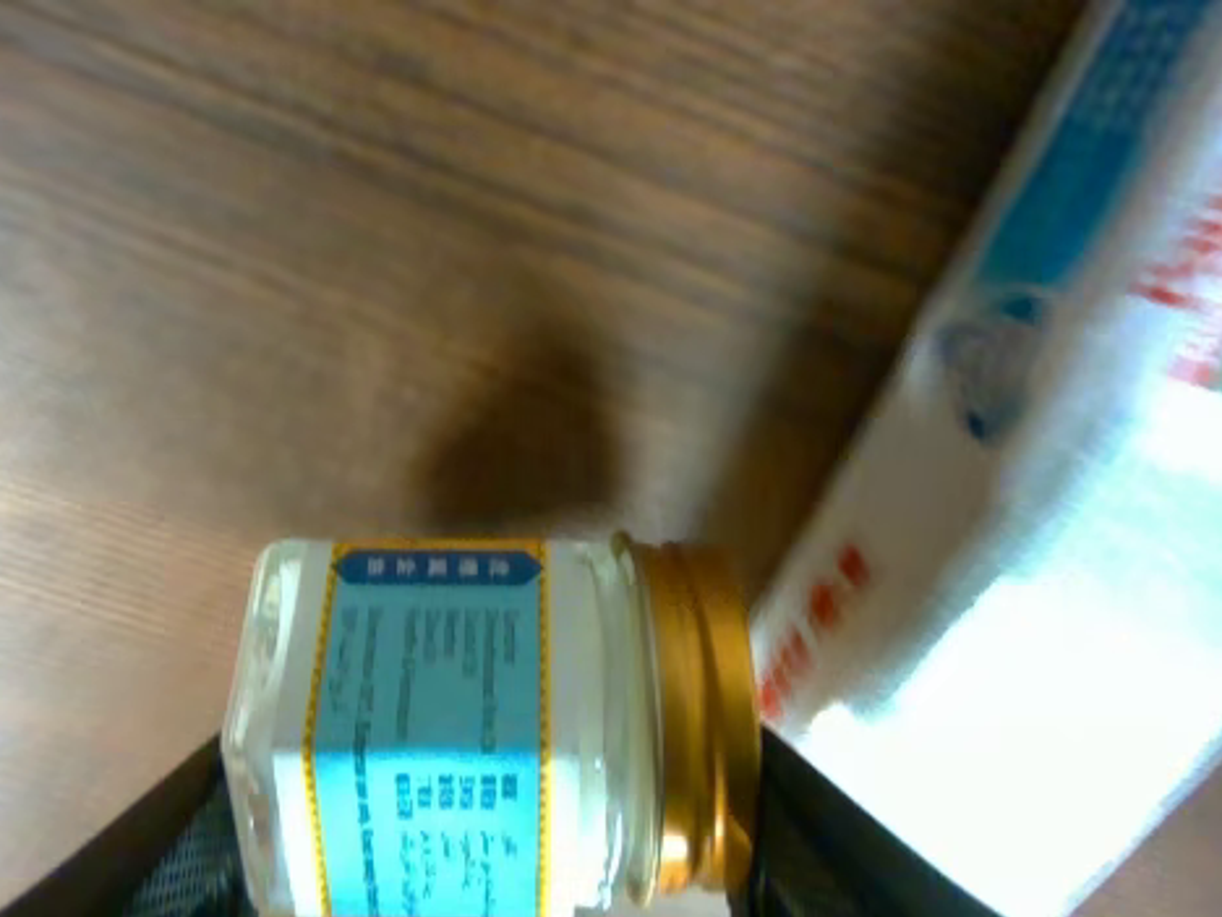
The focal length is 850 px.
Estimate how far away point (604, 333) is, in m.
0.111
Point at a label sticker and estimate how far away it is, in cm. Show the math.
Pixel: (426, 740)
Edges: (306, 731), (547, 731)
Span in pixels = 547 − 306 = 241 px
Real span ≈ 2.1 cm
Depth = focal length × real span ÷ span in pixels = 850 × 2.1 ÷ 241 = 7.4 cm
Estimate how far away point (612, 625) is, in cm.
8.2
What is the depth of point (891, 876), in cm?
6.1
